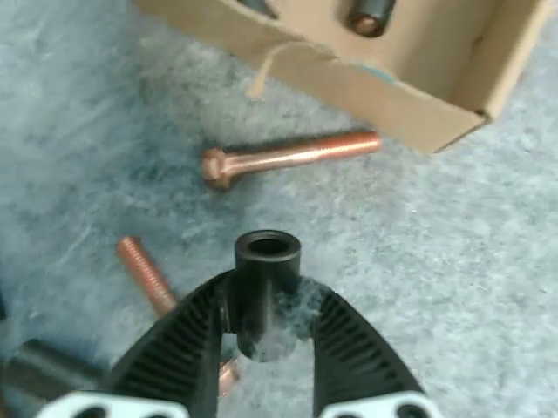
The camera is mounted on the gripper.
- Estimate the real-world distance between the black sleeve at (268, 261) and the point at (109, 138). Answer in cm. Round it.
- 11 cm
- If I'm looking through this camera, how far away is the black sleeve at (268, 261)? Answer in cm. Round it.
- 10 cm
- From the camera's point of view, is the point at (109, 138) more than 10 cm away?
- Yes
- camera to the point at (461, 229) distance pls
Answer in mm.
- 170 mm
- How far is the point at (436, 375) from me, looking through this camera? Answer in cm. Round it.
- 16 cm
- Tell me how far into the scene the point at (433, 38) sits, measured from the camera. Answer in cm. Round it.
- 18 cm
